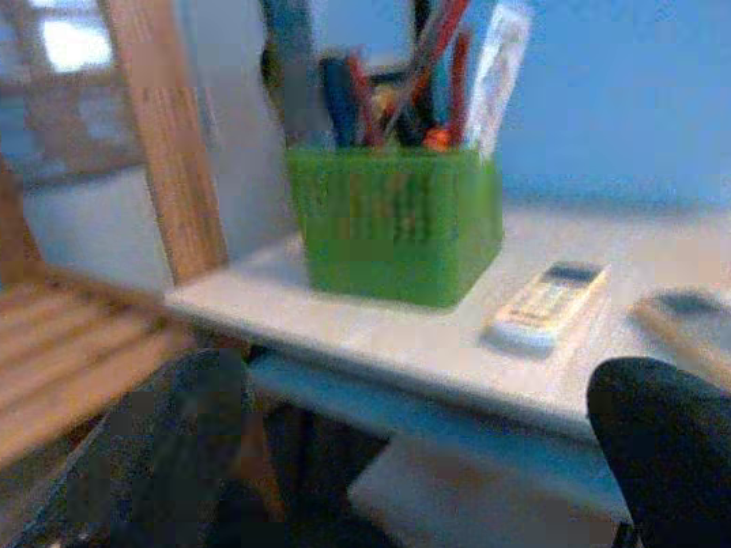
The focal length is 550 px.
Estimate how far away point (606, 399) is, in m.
0.095
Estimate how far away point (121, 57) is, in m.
0.441
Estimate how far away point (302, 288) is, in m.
0.483
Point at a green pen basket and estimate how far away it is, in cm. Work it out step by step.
Position in the image: (391, 218)
Opposite edges: (392, 299), (394, 148)
Span in the image = sqrt((394 - 392)**2 + (299 - 148)**2) = 151 px
True span ~ 11.8 cm
Distance from the camera = focal length * true span / span in the image = 550 * 11.8 / 151 = 43.0 cm
